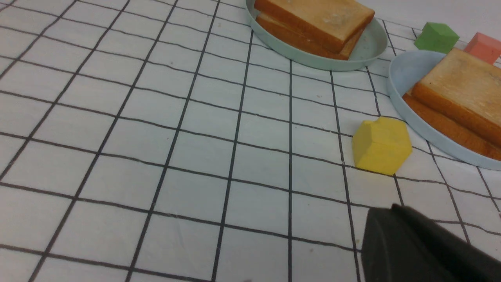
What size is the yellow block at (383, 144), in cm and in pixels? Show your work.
True size ~ 5.7 cm
Edges: (352, 138), (412, 151)
Apparent size = sqrt((412 - 352)**2 + (151 - 138)**2) = 61 px
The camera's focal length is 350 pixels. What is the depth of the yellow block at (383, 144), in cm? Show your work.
Depth = focal length * true size / apparent size = 350 * 5.7 / 61 = 32.7 cm
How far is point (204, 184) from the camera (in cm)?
27.3
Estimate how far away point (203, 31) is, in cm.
43.9
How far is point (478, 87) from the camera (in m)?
0.40
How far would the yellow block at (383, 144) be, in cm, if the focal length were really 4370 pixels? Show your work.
Depth = focal length * true size / apparent size = 4370 * 5.7 / 61 = 408.3 cm
